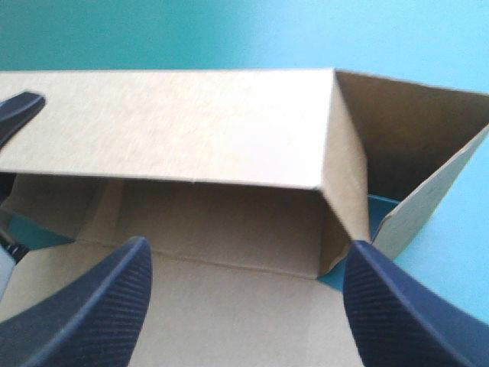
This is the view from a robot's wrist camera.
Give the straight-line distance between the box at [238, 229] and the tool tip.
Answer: ~11.1 inches
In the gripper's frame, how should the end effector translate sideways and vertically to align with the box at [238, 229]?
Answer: 0.3 inches to the left and 5.2 inches down
